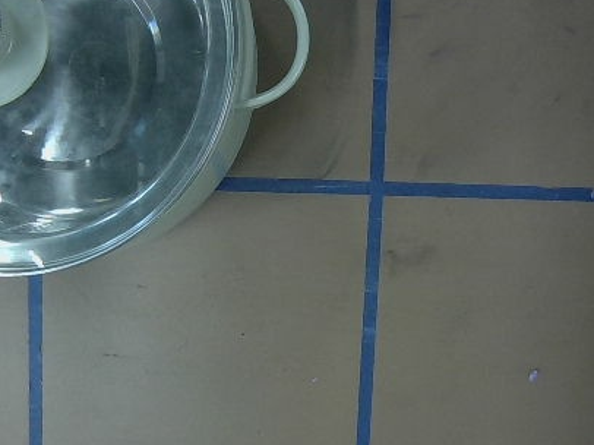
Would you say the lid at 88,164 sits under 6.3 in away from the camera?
no

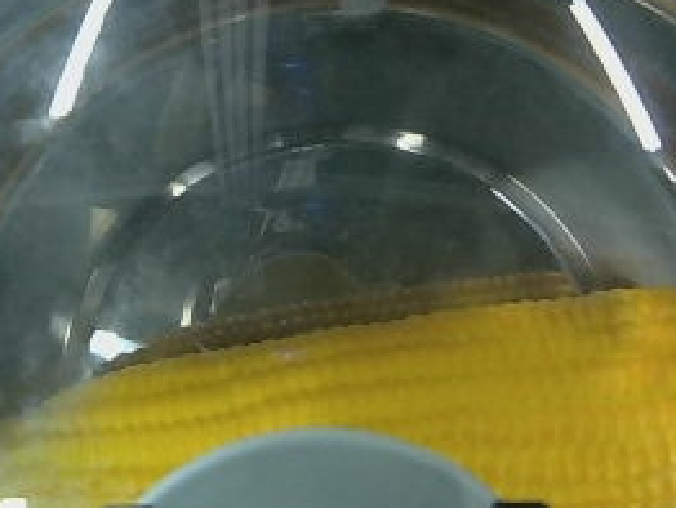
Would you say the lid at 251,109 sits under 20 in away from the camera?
yes

